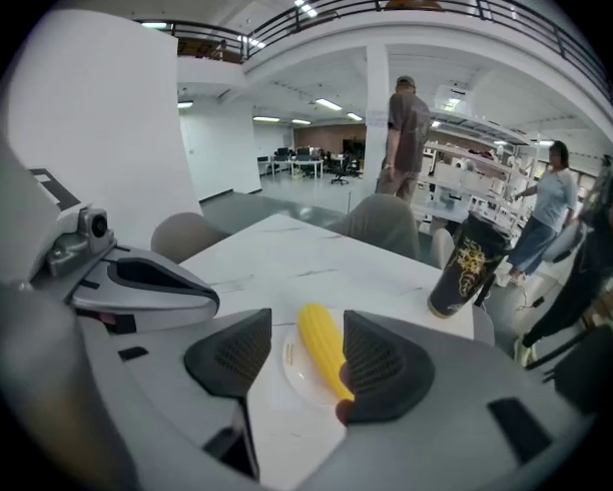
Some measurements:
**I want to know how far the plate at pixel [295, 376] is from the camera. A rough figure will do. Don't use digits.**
eighteen centimetres

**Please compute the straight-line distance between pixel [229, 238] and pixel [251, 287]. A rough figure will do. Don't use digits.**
twenty-four centimetres

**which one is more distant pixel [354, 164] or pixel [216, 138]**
pixel [354, 164]

